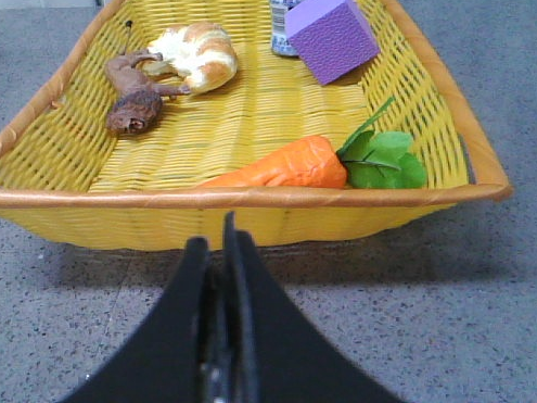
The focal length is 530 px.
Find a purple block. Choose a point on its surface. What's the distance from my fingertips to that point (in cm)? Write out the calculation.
Where the fingertips would meet: pixel (223, 276), depth ~ 11.7 cm
Purple block: pixel (331, 29), depth ~ 46.0 cm
Ahead = object depth - fingertip depth = 46.0 - 11.7 = 34.3 cm
Right of the fingertips ~ 10.1 cm
Down from the fingertips ~ -11.8 cm
Total distance = sqrt(ahead**2 + right**2 + down**2) = sqrt(34.3**2 + 10.1**2 + (-11.8)**2) = 37.7 cm
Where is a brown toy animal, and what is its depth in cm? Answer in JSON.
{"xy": [132, 95], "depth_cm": 44.9}
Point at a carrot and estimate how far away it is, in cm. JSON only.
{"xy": [284, 166], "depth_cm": 32.4}
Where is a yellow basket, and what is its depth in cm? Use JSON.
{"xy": [192, 201], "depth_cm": 26.9}
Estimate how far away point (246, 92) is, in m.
0.501
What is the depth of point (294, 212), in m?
0.274
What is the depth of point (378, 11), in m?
0.506
